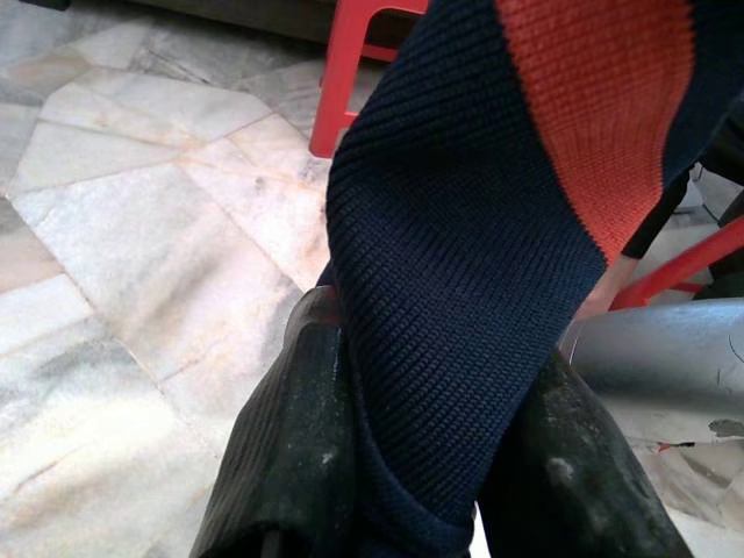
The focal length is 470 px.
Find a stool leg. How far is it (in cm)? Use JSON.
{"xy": [352, 18], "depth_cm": 91.4}
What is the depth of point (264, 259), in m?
0.94
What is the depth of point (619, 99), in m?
0.06
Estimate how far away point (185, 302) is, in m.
0.85
